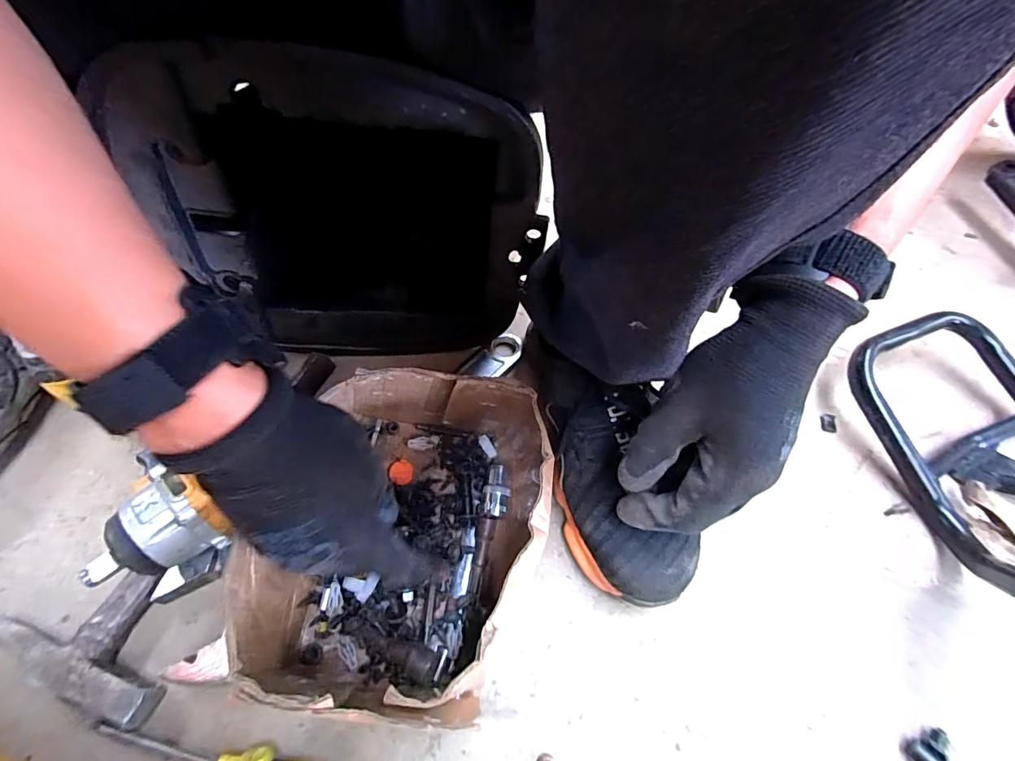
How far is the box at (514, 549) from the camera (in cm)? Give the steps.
Opposite edges: (393, 367), (393, 721)
Physical span ≈ 23.3 cm
Span in pixels = 721 - 367 = 354 px
Focal length ≈ 450 px
Distance = focal length · physical span / span in pixels = 450 · 23.3 / 354 = 29.6 cm
